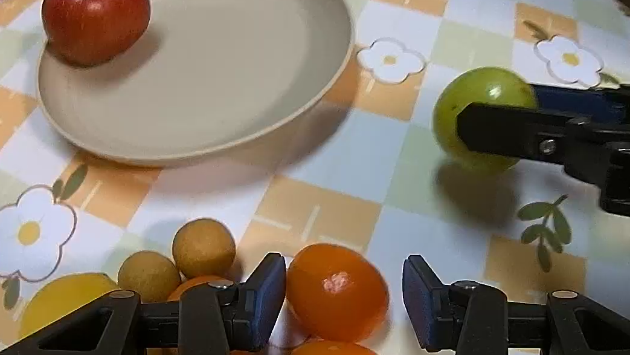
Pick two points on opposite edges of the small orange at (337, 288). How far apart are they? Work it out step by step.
Real size ~ 3.4 cm
Opposite edges: (328, 338), (345, 247)
Size in pixels = sqrt((345 - 328)**2 + (338 - 247)**2) = 93 px
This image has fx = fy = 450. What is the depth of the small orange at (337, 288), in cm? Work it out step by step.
Depth = focal length * real size / size in pixels = 450 * 3.4 / 93 = 16.5 cm
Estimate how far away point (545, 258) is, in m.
0.204
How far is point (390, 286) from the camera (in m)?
0.193
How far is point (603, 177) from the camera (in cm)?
11.7
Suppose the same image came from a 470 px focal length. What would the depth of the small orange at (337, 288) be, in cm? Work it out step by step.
Depth = focal length * real size / size in pixels = 470 * 3.4 / 93 = 17.2 cm
